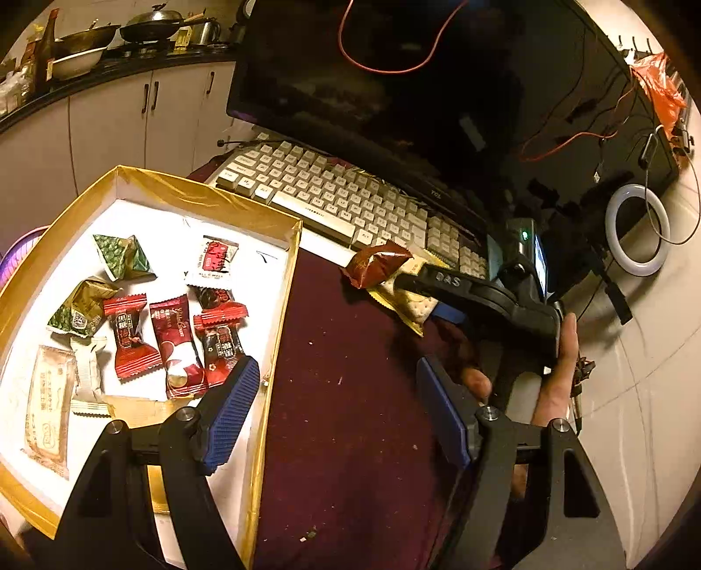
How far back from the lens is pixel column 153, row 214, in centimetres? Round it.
23
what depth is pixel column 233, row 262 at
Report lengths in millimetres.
242
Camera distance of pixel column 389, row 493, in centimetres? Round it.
16
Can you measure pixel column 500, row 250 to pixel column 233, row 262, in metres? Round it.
0.42
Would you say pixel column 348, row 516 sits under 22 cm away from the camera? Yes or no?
yes
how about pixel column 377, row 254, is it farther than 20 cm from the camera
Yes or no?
yes
